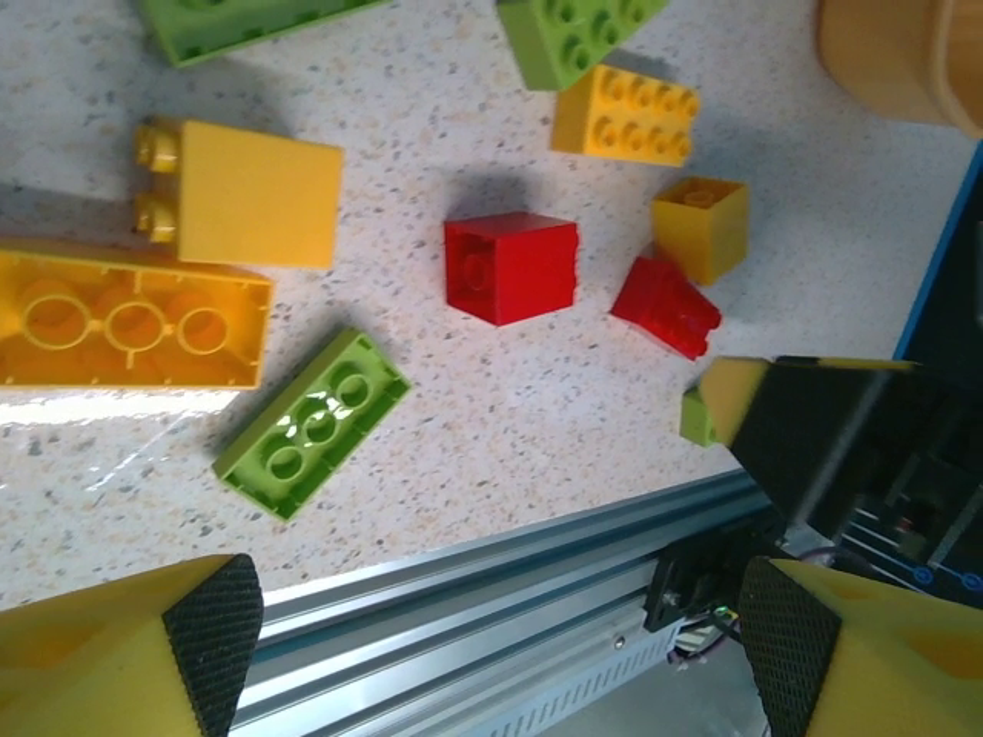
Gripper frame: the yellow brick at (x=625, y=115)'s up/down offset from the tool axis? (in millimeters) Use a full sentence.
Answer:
The up/down move of the end effector in its own frame that lines it up with the yellow brick at (x=625, y=115) is 55 millimeters up.
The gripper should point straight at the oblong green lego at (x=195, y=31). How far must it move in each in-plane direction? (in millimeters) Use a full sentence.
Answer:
For a straight-on approach to the oblong green lego at (x=195, y=31), shift the end effector 73 millimeters to the left and 80 millimeters up.
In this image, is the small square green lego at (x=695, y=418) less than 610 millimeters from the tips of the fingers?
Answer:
Yes.
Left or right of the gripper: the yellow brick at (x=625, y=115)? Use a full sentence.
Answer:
Relative to the end effector, the yellow brick at (x=625, y=115) falls on the right.
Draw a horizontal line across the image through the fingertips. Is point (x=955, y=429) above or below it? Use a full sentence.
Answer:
Point (x=955, y=429) appears above the fingertips in the image.
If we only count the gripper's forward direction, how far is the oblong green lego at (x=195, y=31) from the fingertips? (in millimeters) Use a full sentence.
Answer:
Counting only the direction the gripper points, the oblong green lego at (x=195, y=31) is ahead of the jaw tips by 93 millimeters.
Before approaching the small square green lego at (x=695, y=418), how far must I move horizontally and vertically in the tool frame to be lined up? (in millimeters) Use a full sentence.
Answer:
To center the small square green lego at (x=695, y=418) on the tool axis, the gripper moves 119 millimeters to the right and 121 millimeters down.
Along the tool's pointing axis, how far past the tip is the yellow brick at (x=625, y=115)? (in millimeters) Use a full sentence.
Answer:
The forward distance from the fingertips along the tool axis to the yellow brick at (x=625, y=115) is 181 millimeters.
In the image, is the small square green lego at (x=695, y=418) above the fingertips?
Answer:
Yes.
